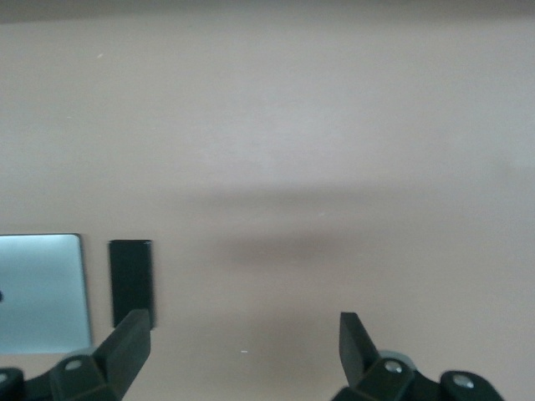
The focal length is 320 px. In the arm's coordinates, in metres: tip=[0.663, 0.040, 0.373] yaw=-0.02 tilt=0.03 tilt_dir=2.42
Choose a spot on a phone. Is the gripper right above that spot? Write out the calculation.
Phone: pixel (130, 255)
Going straight down, the gripper lands at: (266, 216)
Offset right in the image ≈ -0.232 m
Offset up in the image ≈ -0.066 m
Image right, in the arm's axes = (cos(yaw), sin(yaw)) = (cos(-0.02), sin(-0.02)) = (1.000, -0.020)
Image up, in the arm's axes = (-sin(yaw), cos(yaw)) = (0.020, 1.000)
Move = offset right × image right + offset up × image up = -0.232 × (1.000, -0.020) + (-0.066) × (0.020, 1.000) = (-0.233, -0.061) m
Target = tip + move = (0.663, 0.040) + (-0.233, -0.061) = (0.430, -0.021) m
Distance to move = √((-0.233)² + (-0.061)²) = 0.241 m
Lined up (within 0.02 m)? 0.241 ≥ 0.02, so no
